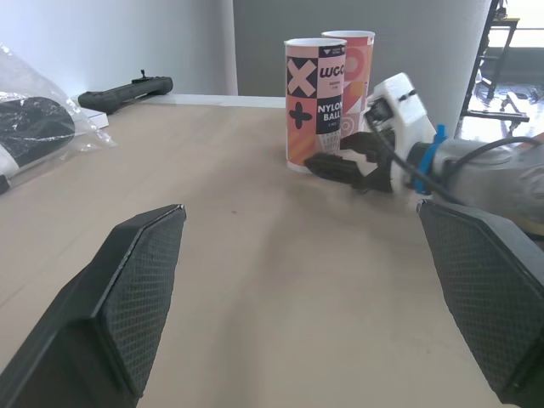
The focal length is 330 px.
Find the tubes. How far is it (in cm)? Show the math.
Position in the image: (316, 93)
Edges: (286, 104), (342, 104)
Size in pixels = 342 - 286 = 56 px
Physical size ≈ 7.0 cm
Distance from the camera = focal length × physical size / size in pixels = 330 × 7.0 / 56 = 41.2 cm
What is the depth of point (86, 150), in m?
0.503
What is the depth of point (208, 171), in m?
0.436
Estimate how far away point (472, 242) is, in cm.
7.5
